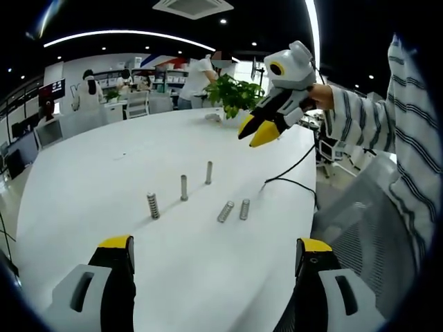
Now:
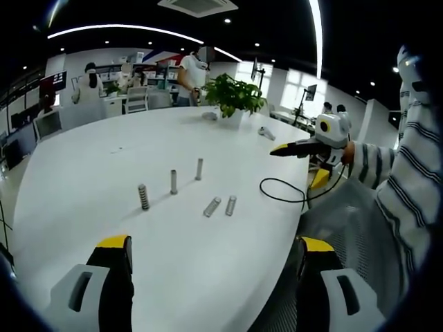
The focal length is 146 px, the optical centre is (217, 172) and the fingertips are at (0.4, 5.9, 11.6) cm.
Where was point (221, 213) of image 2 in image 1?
[235, 218]
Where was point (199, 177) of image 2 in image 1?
[209, 181]
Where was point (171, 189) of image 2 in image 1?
[181, 195]
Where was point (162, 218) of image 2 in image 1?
[173, 226]
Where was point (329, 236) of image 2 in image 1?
[340, 235]
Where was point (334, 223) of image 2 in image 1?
[347, 220]
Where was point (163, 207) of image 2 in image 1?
[173, 215]
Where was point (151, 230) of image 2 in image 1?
[161, 239]
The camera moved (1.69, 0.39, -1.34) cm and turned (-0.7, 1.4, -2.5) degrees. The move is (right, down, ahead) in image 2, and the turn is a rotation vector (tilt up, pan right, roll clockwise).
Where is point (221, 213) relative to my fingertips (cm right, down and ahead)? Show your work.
In image 1: (235, 218)
Lens distortion: small
Corrected for the turn = (235, 218) rotated by (0.7, -1.4, 2.5) degrees = (229, 217)
Shift in x = 229 - 221 = 8 px, too small to triangulate
Depth by eye ≈ 29.4 cm
Right of the camera ≈ 0.8 cm
Down from the camera ≈ 8.5 cm
From the fingertips = (right, down, depth) - fingertips = (0.8, 8.5, 29.4) - (0.4, 5.9, 11.6) = (0.4, 2.6, 17.8) cm
If I closed now, would that point be between the fingertips? no
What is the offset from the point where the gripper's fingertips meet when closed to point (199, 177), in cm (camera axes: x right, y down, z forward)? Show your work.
In image 1: (209, 181)
Lens distortion: small
Corrected for the turn = (209, 181) rotated by (0.7, -1.4, 2.5) degrees = (205, 179)
Shift in x = 205 - 199 = 6 px, too small to triangulate
Depth by eye ≈ 37.4 cm
Right of the camera ≈ -4.8 cm
Down from the camera ≈ 1.3 cm
From the fingertips = (right, down, depth) - fingertips = (-4.8, 1.3, 37.4) - (0.4, 5.9, 11.6) = (-5.2, -4.6, 25.8) cm
If I closed now, would that point be between the fingertips? no
